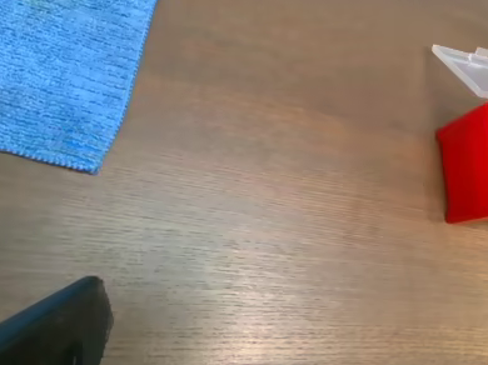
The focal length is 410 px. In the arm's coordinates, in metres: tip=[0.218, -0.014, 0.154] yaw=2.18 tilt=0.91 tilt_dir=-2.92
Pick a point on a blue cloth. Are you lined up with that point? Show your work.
Blue cloth: pixel (23, 45)
Spot straight below the gripper: (188, 298)
Gap right in the image ≈ -0.116 m
Gap up in the image ≈ 0.137 m
Image right, in the arm's axes = (cos(yaw), sin(yaw)) = (cos(2.18), sin(2.18)) = (-0.572, 0.820)
Image up, in the arm's axes = (-sin(yaw), cos(yaw)) = (-0.820, -0.572)
Move = gap right × image right + gap up × image up = -0.116 × (-0.572, 0.820) + 0.137 × (-0.820, -0.572) = (-0.046, -0.173) m
Target = tip + move = (0.218, -0.014) + (-0.046, -0.173) = (0.172, -0.187) m
Length of the move = √((-0.046)² + (-0.173)²) = 0.179 m
Lined up (within 0.02 m)? 0.179 ≥ 0.02, so no
